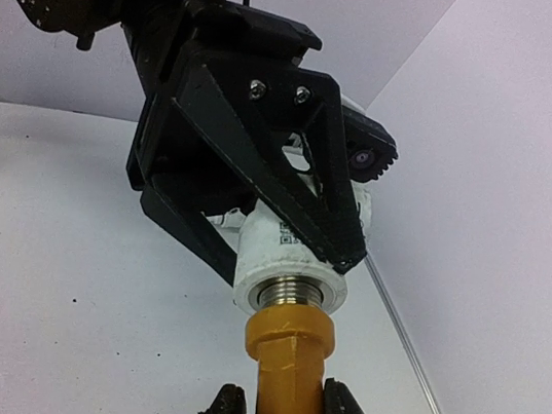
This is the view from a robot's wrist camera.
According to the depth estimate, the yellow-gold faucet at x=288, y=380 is 3.3 in from the camera.
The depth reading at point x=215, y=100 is 4.2 in.
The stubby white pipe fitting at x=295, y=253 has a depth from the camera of 4.2 in.
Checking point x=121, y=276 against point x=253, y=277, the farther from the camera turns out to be point x=121, y=276.
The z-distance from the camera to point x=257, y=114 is 4.3 in.
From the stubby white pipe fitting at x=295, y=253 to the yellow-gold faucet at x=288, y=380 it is 1.5 in.
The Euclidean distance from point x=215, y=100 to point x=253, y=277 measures 2.2 in.
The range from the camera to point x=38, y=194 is 15.9 in.
